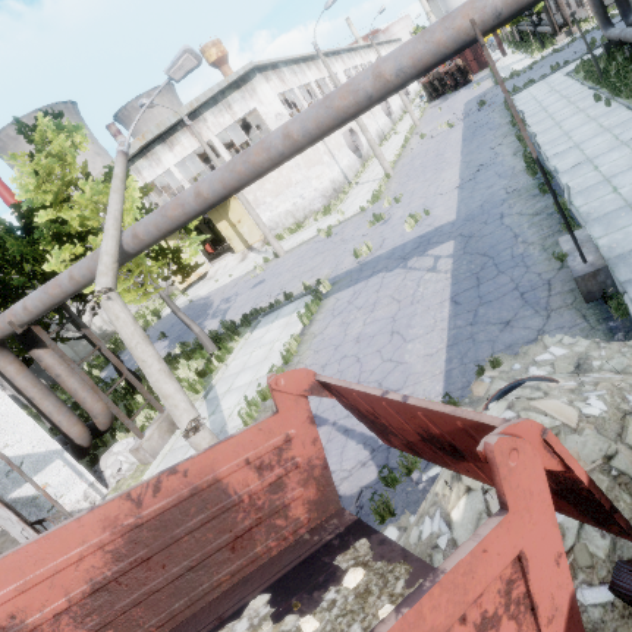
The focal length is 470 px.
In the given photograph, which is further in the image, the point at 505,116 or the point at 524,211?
the point at 505,116

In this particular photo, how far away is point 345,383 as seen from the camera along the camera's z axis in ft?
15.9

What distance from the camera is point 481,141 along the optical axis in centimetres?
2246

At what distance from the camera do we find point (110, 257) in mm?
9776

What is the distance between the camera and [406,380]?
9.52 metres

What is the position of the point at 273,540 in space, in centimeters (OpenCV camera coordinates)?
(-41, 231, 525)

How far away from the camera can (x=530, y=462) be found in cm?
267

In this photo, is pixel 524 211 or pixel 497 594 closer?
pixel 497 594

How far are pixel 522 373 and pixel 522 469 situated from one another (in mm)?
5344

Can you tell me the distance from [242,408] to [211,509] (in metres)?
7.41

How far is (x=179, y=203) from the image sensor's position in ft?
30.7

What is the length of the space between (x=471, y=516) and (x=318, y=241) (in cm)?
2082

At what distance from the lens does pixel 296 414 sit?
5.34 m

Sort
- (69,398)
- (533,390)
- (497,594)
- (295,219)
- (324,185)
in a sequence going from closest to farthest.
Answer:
(497,594) → (533,390) → (69,398) → (324,185) → (295,219)

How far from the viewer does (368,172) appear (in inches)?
1395

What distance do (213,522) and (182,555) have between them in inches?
14.0

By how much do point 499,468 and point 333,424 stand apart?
7507mm

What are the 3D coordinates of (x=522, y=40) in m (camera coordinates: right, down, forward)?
(23.15, -30.98, 47.53)

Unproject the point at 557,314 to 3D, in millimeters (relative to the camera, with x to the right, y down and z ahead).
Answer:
(4455, -38, 8183)

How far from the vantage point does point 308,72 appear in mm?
36124

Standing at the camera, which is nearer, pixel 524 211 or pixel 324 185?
pixel 524 211

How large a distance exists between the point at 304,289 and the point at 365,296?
4339 millimetres

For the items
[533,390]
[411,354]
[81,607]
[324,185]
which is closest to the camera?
[81,607]
